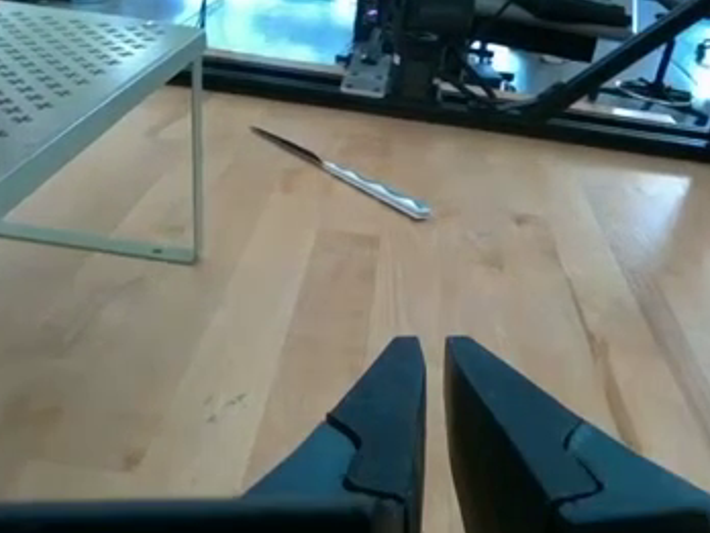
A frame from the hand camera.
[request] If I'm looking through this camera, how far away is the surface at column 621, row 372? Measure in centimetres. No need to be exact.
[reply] Roughly 40 cm.
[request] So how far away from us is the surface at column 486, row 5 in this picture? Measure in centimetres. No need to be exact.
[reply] Roughly 108 cm.
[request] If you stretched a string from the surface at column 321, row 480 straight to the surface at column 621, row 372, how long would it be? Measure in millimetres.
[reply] Roughly 384 mm.
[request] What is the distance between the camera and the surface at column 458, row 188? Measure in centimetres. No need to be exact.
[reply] Roughly 61 cm.
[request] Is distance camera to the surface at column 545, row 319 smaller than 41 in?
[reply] Yes.
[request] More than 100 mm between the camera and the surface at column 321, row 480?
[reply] No.
